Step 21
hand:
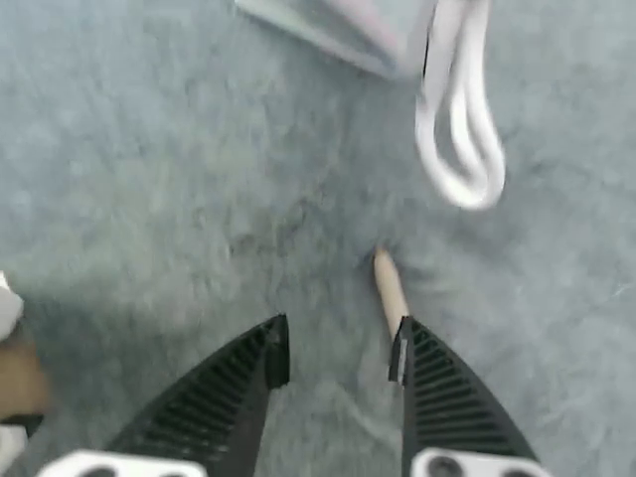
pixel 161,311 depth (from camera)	0.201 meters
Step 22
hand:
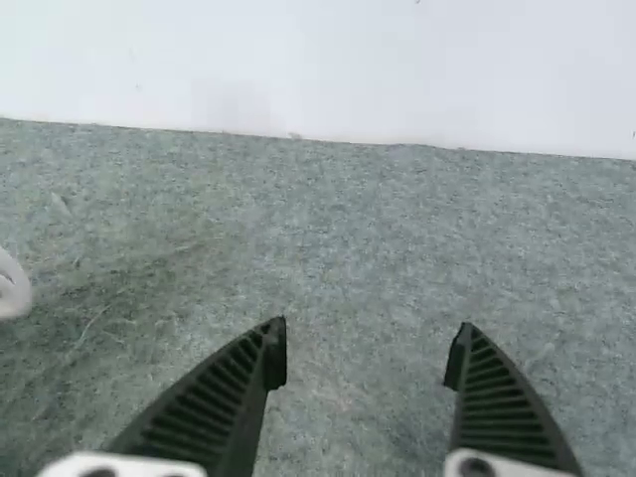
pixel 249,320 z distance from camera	0.278 meters
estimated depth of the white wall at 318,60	0.378 meters
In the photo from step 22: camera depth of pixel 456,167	0.372 meters
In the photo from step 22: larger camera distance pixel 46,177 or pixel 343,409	Pixel 46,177
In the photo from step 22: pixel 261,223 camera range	0.329 meters
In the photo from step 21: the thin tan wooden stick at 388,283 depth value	0.212 meters
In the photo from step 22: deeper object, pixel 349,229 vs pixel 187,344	Pixel 349,229
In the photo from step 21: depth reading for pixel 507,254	0.229 meters
